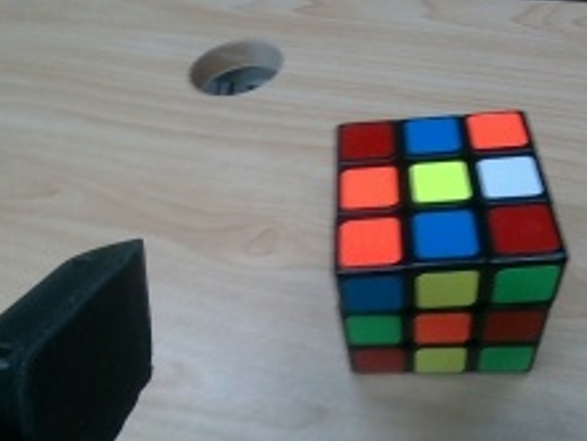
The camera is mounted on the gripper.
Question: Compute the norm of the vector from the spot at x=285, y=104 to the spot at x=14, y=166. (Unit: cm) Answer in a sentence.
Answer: From the spot at x=285, y=104 to the spot at x=14, y=166 it is 13.2 cm.

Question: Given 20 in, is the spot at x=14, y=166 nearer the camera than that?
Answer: Yes

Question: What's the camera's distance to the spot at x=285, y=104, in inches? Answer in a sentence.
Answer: The z-distance from the camera to the spot at x=285, y=104 is 11.0 in.

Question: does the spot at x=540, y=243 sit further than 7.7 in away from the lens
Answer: No

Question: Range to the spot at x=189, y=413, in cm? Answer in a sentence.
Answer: The distance from the camera to the spot at x=189, y=413 is 18.2 cm.

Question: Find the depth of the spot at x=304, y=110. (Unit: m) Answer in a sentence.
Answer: Looking through the camera, the spot at x=304, y=110 is about 0.275 m away.

